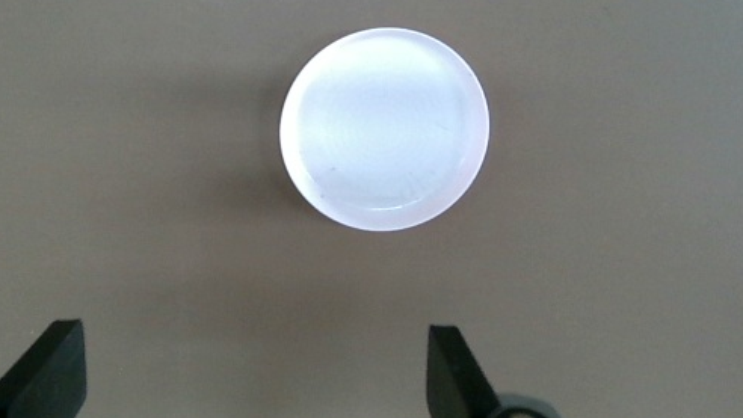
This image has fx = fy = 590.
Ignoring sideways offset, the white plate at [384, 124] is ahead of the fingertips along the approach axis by 0.37 m.
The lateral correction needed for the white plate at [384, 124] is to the right.
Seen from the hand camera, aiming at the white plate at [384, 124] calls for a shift up.
